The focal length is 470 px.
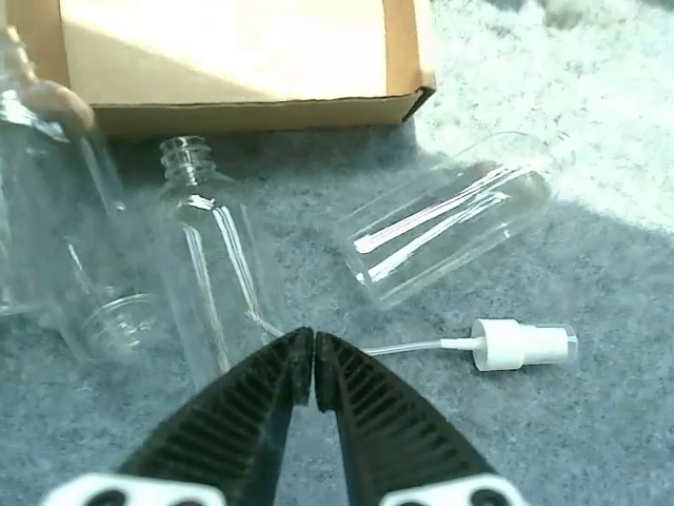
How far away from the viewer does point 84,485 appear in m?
0.072

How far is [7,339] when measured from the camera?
198mm

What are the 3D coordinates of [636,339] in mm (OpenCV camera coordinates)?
(140, 42, 231)

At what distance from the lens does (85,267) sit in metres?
0.203

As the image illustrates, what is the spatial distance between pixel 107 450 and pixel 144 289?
69 mm

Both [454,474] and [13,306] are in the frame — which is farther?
[13,306]

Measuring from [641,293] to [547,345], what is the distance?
6.7 cm

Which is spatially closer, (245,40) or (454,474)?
(454,474)

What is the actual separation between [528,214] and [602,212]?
38 millimetres

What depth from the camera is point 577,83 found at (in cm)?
23.6

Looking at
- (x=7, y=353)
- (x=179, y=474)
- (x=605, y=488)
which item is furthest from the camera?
(x=605, y=488)

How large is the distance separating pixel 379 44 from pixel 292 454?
0.191 metres

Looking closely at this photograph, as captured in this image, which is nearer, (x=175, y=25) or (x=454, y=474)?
(x=454, y=474)

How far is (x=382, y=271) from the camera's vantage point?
21.8 cm

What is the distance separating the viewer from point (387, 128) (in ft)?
0.728

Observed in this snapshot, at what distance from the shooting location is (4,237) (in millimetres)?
198

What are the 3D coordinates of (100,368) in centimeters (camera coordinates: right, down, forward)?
(-10.5, 4.9, 20.2)

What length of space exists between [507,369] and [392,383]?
0.389 ft

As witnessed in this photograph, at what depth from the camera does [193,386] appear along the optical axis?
0.677 feet

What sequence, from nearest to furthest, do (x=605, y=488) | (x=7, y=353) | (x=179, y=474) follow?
(x=179, y=474) → (x=7, y=353) → (x=605, y=488)

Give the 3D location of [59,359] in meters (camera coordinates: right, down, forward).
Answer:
(-0.121, 0.045, 0.200)

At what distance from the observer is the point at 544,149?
231 millimetres

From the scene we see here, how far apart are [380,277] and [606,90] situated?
0.148m
